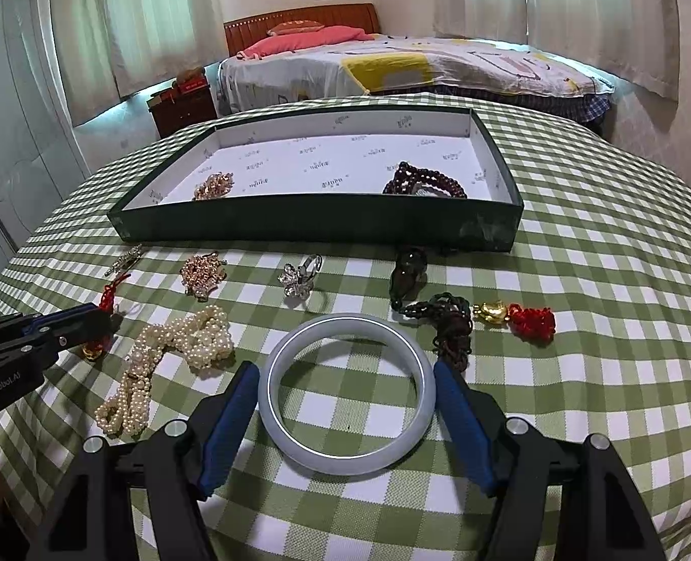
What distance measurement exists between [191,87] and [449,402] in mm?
2350

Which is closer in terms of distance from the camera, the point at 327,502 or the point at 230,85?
the point at 327,502

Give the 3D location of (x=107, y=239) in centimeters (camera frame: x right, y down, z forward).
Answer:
(-25.0, -4.5, 25.5)

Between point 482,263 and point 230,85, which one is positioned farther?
point 230,85

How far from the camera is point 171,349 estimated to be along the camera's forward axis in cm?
14.9

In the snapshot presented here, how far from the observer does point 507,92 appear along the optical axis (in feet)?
2.247

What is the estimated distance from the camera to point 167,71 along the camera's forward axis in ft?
5.394

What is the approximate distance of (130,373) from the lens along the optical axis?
0.129m

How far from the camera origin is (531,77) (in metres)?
0.727

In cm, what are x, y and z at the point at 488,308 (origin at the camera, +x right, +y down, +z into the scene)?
(6.9, 1.3, 13.8)

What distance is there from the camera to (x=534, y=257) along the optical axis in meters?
0.166

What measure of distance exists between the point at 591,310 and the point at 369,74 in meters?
0.608

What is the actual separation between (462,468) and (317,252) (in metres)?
0.143

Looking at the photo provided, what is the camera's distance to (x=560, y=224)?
18.7cm

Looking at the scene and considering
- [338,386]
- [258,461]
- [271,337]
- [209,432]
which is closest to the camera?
[209,432]

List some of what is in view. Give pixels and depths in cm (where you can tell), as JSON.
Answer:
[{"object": "silver flower ring", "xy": [298, 280]}, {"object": "red knot", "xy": [516, 317], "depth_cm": 13.0}, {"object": "pearl strand", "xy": [152, 338]}, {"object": "pale jade bangle", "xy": [347, 398]}, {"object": "dark red bead bracelet", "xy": [423, 180]}, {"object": "cord", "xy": [430, 307]}]

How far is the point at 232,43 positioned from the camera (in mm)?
1758

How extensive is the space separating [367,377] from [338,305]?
4.4 centimetres
